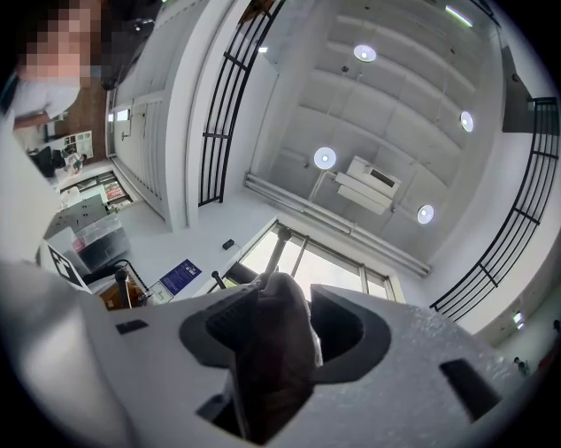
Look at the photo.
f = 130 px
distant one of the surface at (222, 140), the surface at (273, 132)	The surface at (273, 132).
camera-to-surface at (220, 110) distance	157 cm.
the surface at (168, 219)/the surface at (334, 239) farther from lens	The surface at (334, 239).
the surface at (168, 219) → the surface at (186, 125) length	133 cm.
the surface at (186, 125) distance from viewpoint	115 cm.
